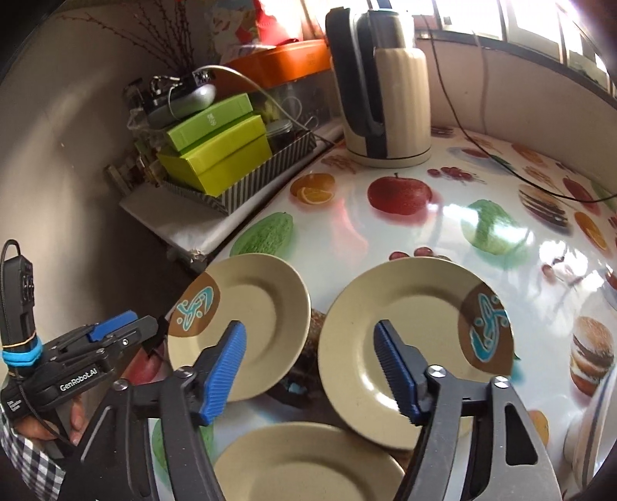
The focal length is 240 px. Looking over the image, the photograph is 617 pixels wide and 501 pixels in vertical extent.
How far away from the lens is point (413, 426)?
111 mm

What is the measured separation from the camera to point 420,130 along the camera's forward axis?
0.269 metres

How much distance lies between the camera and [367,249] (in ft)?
0.753

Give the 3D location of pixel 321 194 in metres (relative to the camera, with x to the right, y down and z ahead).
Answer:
(0.017, -0.089, 0.305)

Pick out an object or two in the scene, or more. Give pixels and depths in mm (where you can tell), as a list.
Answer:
- fruit-print table (443,227): 221 mm
- electric kettle (385,84): 220 mm
- white bowl (593,443)

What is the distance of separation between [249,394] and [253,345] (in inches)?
1.79

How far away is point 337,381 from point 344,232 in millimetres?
156

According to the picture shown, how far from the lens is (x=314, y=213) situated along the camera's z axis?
11.14 inches

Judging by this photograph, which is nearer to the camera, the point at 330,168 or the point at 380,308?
the point at 380,308

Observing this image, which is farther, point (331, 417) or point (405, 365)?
point (331, 417)

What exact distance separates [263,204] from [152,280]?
0.821m

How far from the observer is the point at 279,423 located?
0.442 feet

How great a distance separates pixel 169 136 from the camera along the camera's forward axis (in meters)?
0.285

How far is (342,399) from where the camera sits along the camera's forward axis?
13.5 centimetres

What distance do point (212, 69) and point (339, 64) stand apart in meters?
0.270

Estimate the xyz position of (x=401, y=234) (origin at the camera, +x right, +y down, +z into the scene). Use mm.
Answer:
(97, -29, 231)

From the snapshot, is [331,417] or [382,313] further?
[382,313]

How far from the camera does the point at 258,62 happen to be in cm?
31.3
